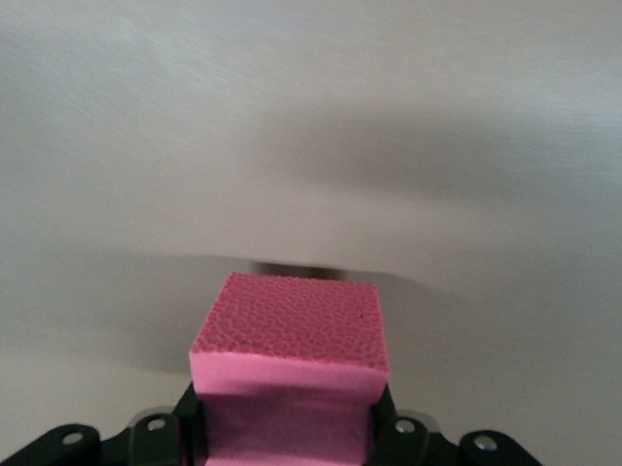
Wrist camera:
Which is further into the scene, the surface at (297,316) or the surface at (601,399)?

surface at (601,399)

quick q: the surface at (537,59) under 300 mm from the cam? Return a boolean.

true

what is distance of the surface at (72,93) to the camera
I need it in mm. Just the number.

184

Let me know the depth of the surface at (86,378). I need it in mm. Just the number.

222

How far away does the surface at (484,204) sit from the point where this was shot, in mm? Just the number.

190

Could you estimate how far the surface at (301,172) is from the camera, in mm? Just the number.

189

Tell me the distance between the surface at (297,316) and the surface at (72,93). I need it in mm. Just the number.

134

